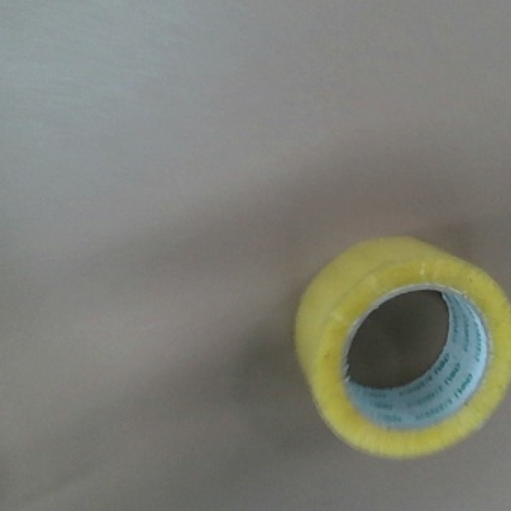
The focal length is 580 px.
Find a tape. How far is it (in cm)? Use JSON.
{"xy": [418, 417], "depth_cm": 31.8}
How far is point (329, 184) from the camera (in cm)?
30.1
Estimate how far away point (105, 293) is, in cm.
29.5
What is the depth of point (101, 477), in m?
0.324
